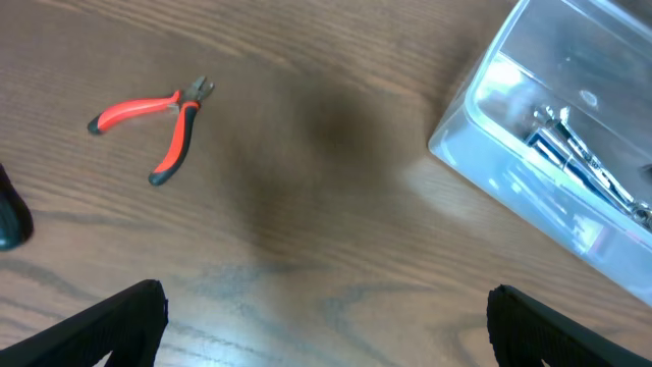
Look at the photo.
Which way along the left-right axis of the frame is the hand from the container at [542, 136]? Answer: left
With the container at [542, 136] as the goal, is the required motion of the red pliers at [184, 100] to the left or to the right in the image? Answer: right
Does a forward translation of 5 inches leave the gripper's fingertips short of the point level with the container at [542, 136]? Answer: yep
